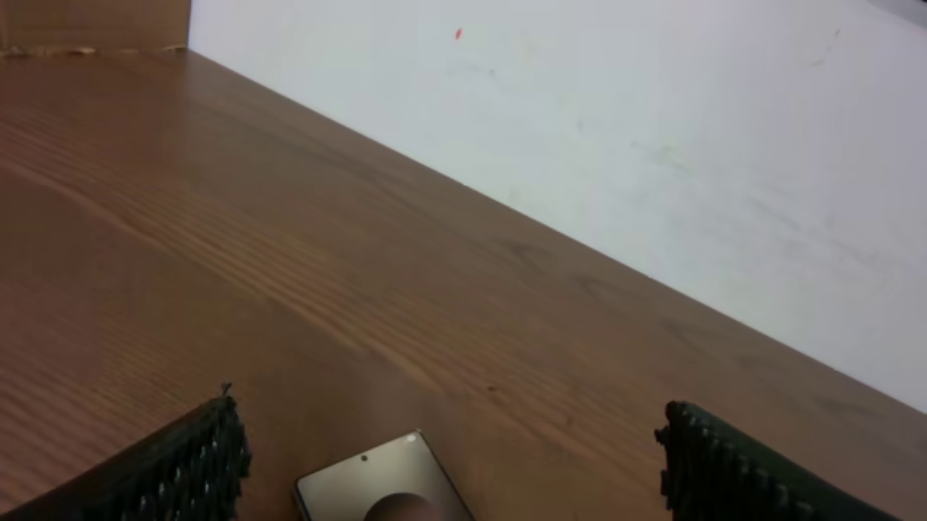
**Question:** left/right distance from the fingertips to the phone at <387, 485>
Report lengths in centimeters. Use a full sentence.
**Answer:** Measured left/right from the fingertips, the phone at <387, 485> sits 4 centimeters left.

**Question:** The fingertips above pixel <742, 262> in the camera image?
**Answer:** No.

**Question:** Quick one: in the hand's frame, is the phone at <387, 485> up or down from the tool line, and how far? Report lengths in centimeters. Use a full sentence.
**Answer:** For the arm to point straight at the phone at <387, 485>, its up/down shift in the gripper's own frame is 14 centimeters down.

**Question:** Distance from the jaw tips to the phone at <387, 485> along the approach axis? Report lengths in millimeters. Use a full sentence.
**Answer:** Counting only the direction the gripper points, the phone at <387, 485> is ahead of the jaw tips by 97 millimeters.

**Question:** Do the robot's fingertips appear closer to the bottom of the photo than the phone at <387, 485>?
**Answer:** No.

